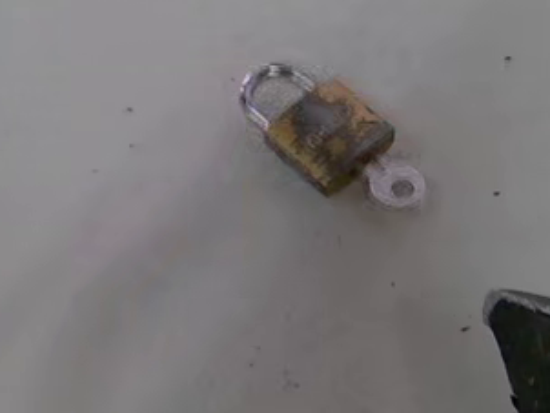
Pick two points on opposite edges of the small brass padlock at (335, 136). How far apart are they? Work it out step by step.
Physical size ≈ 2.3 cm
Edge pixels: (302, 174), (365, 103)
Size in the image = sqrt((365 - 302)^2 + (174 - 103)^2) = 95 px
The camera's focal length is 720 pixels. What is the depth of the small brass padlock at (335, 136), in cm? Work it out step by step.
Depth = focal length * physical size / size in the image = 720 * 2.3 / 95 = 17.4 cm
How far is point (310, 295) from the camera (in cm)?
16.0
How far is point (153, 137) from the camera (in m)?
0.193
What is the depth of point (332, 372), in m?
0.150
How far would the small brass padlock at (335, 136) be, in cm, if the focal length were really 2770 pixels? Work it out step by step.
Depth = focal length * physical size / size in the image = 2770 * 2.3 / 95 = 67.1 cm
